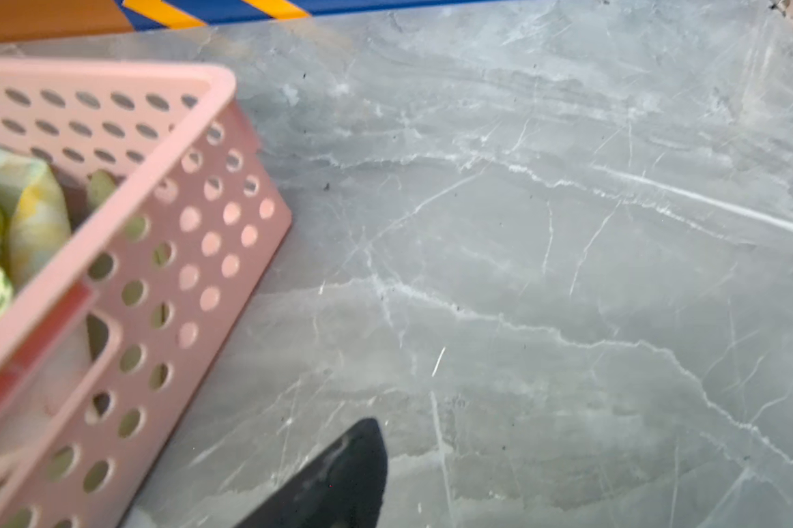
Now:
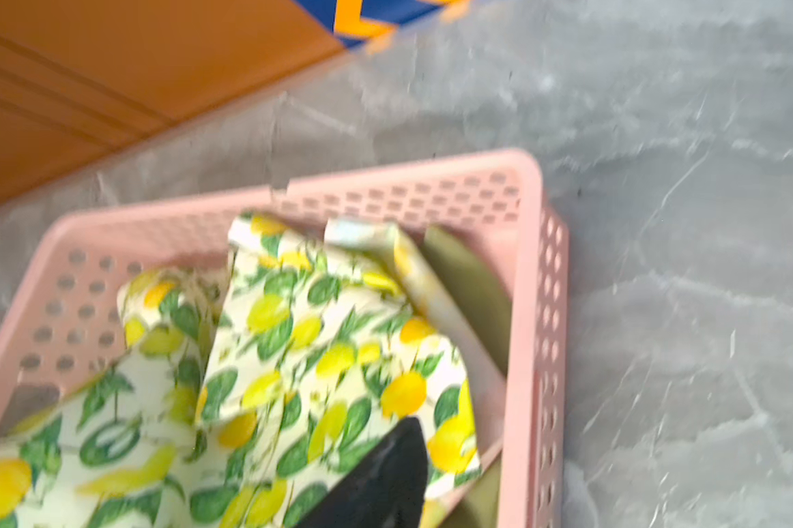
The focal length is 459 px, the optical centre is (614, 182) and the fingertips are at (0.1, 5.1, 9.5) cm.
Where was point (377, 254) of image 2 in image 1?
out of view
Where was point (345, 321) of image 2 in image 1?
out of view
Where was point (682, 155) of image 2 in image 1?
[455, 170]
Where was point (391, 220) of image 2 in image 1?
[41, 156]
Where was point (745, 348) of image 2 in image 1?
[451, 367]
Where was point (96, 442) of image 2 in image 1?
out of view
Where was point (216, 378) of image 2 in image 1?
out of view
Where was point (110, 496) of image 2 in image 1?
out of view
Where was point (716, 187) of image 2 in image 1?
[479, 203]
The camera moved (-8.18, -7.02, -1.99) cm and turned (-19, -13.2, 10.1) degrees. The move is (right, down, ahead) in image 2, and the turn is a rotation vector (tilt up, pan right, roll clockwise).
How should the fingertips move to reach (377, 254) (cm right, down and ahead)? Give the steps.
Match in image 1: out of view, so can't triangulate
Depth ≈ 29.2 cm
Right of the camera ≈ -15.0 cm
Down from the camera ≈ 4.3 cm
From the fingertips = (right, down, depth) - fingertips = (-15.0, 4.3, 29.2) - (0.1, 5.1, 9.5) = (-15.1, -0.8, 19.7) cm
If I closed now, would that point be between the fingertips? no
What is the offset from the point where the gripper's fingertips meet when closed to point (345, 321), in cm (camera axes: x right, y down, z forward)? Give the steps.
Match in image 1: out of view, so can't triangulate
Depth ≈ 25.1 cm
Right of the camera ≈ -14.7 cm
Down from the camera ≈ 7.1 cm
From the fingertips = (right, down, depth) - fingertips = (-14.7, 7.1, 25.1) - (0.1, 5.1, 9.5) = (-14.8, 2.0, 15.6) cm
If I closed now, would that point be between the fingertips? no
